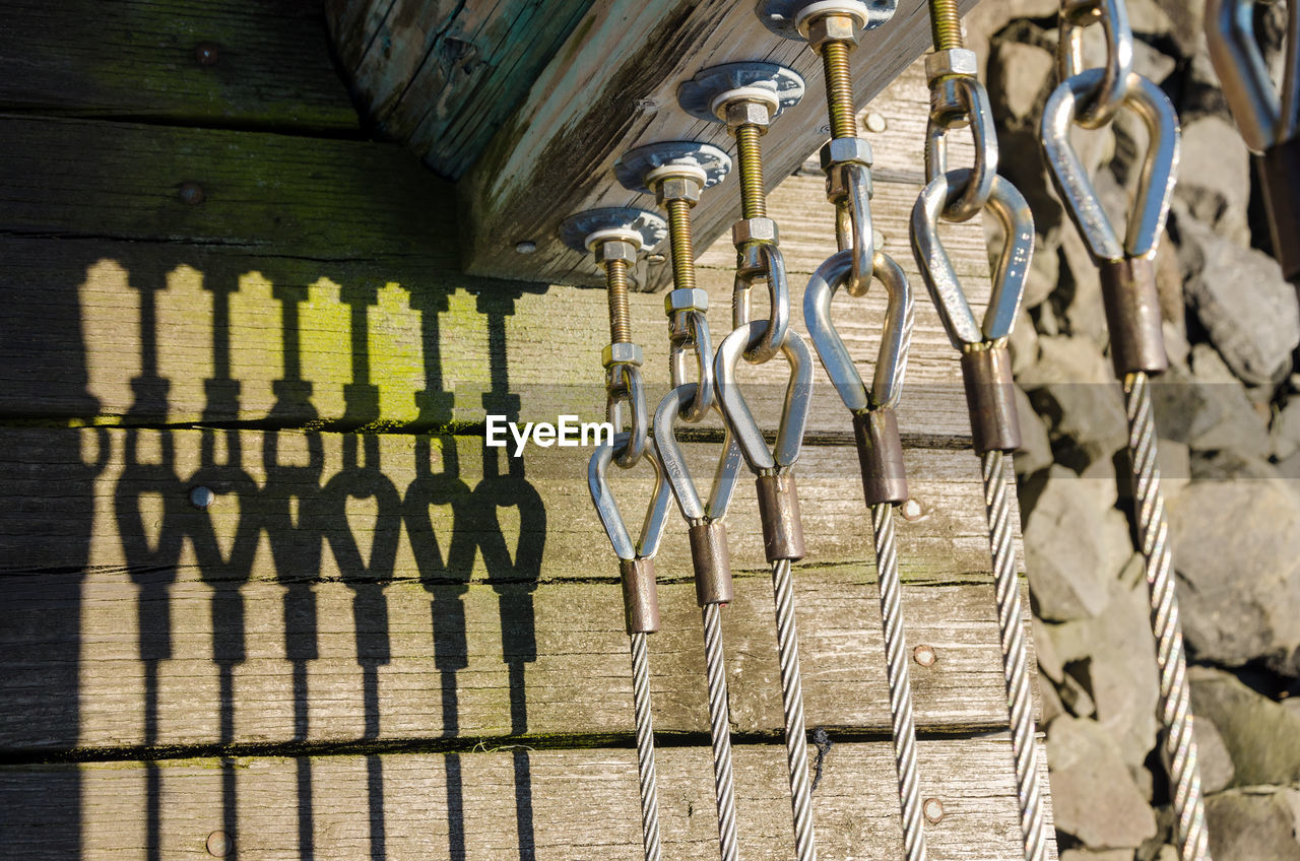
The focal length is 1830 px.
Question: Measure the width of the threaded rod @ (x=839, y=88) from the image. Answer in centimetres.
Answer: 1.0 cm

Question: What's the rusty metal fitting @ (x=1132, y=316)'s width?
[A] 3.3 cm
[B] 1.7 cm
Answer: [B]

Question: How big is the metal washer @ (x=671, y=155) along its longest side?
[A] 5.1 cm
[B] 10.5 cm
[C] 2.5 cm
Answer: [A]

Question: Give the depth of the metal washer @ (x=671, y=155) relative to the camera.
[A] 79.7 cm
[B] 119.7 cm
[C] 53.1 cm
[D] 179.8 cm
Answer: [A]

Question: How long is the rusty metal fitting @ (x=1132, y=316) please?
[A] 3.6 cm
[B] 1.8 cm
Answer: [A]

